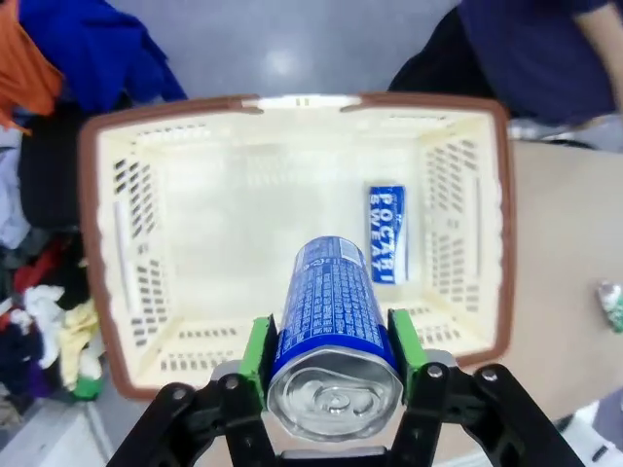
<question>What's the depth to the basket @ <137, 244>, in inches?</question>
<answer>13.9 in</answer>
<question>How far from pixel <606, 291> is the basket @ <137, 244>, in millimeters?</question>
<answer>836 mm</answer>
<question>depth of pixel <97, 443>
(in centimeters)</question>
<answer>138.4 cm</answer>
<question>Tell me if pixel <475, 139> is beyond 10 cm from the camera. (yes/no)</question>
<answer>yes</answer>
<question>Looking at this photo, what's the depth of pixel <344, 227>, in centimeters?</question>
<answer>48.8 cm</answer>
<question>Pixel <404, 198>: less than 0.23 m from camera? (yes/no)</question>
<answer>no</answer>
